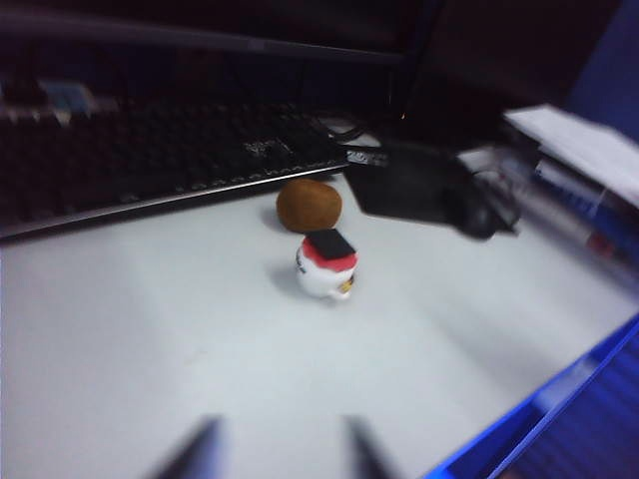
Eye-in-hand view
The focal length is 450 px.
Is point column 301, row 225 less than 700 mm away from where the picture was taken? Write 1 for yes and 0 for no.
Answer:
1
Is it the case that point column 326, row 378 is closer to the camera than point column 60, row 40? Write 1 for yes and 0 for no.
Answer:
1
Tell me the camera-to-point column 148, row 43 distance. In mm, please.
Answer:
453 mm
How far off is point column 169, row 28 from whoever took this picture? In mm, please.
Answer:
459 mm
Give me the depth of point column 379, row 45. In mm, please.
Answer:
685 mm
